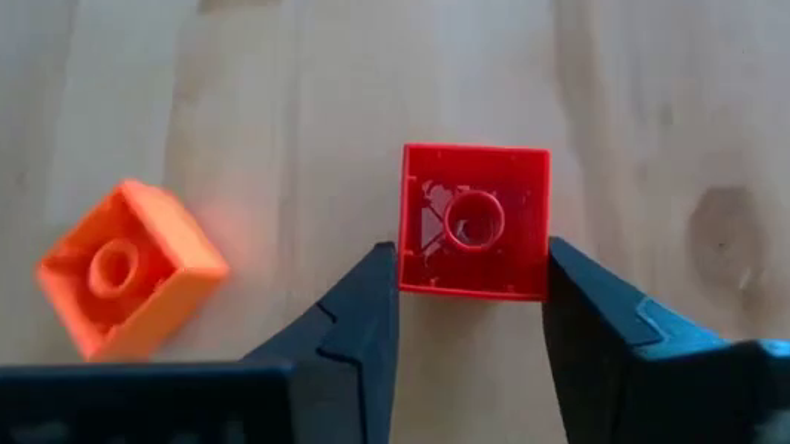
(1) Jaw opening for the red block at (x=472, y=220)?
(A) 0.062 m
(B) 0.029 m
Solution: B
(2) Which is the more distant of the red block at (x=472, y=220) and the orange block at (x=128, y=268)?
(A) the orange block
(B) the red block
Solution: A
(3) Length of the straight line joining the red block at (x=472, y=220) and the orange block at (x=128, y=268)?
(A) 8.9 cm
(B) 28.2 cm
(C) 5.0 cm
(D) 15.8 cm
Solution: A
